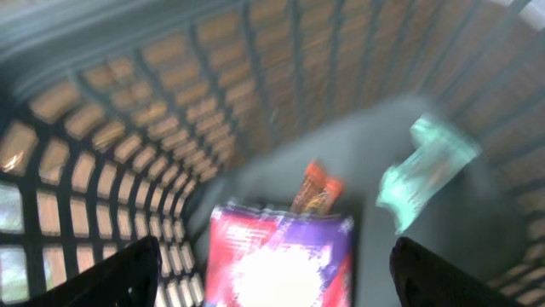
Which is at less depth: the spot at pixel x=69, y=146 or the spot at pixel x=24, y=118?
the spot at pixel x=24, y=118

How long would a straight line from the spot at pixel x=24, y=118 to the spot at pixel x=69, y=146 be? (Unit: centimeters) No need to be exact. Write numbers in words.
three centimetres

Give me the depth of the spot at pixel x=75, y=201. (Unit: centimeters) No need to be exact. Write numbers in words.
nineteen centimetres

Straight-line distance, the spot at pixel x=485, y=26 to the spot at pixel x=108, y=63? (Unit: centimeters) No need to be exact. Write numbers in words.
thirty centimetres

